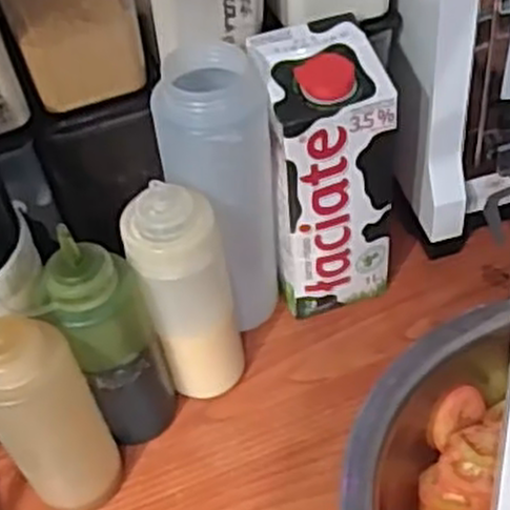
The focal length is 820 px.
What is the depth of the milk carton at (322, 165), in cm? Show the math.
Opposite edges: (316, 22), (353, 302)
True size ≈ 19.6 cm
Apparent size = √((353 - 316)² + (302 - 22)²) = 282 px
Distance from the camera = focal length · true size / apparent size = 820 · 19.6 / 282 = 57.0 cm
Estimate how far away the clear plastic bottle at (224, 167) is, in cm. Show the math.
Opposite edges: (199, 44), (247, 332)
True size ≈ 19.7 cm
Apparent size = √((247 - 199)² + (332 - 44)²) = 292 px
Distance from the camera = focal length · true size / apparent size = 820 · 19.7 / 292 = 55.3 cm
